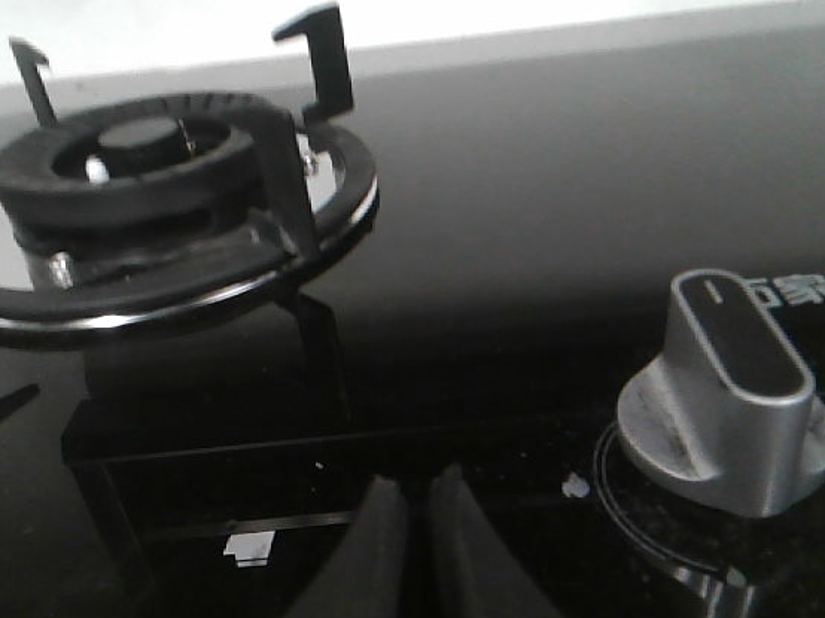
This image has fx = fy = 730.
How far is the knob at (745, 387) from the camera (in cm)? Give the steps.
Real size ~ 3.6 cm
Opposite edges: (694, 499), (775, 323)
Size in the image = sqrt((775 - 694)**2 + (499 - 323)**2) = 194 px
Distance from the camera = focal length * real size / size in the image = 730 * 3.6 / 194 = 13.5 cm
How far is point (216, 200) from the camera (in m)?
0.276
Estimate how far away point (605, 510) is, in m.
0.157
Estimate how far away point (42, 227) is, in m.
0.278
